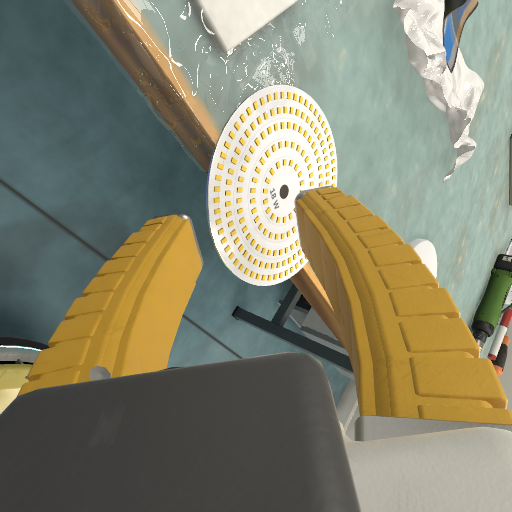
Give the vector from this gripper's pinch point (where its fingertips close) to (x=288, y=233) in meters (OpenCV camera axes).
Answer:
(0.023, -0.003, 0.051)

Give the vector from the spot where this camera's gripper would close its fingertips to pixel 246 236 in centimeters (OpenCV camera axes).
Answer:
(-0.1, 0.0, 2.6)

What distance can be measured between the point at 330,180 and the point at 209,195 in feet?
0.327

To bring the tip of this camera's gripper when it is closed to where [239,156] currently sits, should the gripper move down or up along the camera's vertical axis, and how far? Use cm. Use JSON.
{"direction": "up", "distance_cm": 3.7}

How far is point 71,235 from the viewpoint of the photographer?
876 millimetres

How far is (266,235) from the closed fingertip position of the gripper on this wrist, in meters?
0.039

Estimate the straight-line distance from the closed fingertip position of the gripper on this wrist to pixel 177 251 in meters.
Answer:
0.036

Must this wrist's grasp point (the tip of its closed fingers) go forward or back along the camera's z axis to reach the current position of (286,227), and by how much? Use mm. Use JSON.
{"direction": "forward", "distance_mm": 49}

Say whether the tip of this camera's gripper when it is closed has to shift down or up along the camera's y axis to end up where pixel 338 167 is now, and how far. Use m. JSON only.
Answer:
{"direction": "up", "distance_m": 0.048}

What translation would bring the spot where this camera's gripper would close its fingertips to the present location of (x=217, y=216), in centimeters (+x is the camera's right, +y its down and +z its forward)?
(-1.4, -0.9, 0.9)

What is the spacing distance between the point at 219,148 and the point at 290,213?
65mm

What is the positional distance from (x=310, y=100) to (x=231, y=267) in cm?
10.3

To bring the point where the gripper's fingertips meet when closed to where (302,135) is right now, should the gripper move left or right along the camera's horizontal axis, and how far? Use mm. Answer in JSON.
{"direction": "right", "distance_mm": 30}

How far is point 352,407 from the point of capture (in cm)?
213.4

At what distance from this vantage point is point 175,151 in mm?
1027

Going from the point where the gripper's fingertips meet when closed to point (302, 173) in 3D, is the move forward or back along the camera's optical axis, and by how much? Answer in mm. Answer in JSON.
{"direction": "forward", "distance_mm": 48}

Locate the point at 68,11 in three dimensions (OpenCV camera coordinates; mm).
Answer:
(-385, -503, 772)

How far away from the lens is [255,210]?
195 mm

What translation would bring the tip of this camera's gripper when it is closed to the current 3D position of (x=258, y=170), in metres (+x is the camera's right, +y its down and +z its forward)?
(0.005, -0.033, 0.021)

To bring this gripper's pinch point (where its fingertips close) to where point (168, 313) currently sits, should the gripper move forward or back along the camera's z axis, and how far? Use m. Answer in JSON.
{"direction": "back", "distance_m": 0.038}
